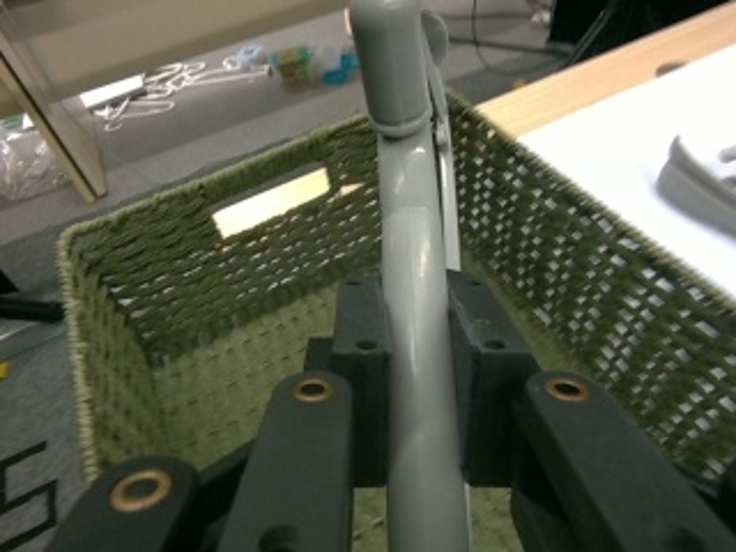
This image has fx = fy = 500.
- the point at (677, 440) observed depth: 25.6 cm
- the basket at (166, 219) depth: 29.3 cm
